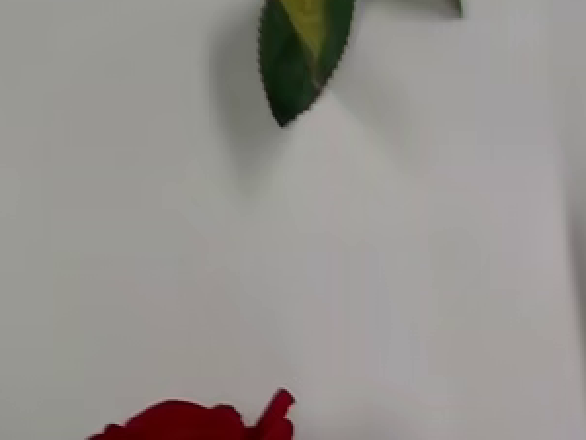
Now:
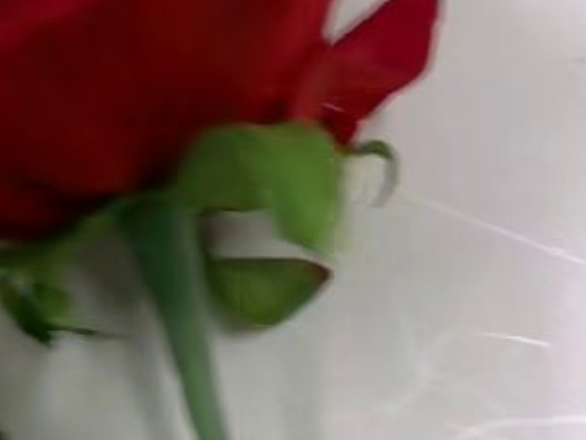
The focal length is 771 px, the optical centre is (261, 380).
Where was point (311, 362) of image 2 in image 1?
out of view
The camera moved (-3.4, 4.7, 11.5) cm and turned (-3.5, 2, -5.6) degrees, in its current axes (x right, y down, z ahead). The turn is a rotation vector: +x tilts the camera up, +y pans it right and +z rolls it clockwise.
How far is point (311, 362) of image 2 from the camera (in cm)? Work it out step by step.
In image 1: out of view, so can't triangulate
Depth ≈ 12.3 cm
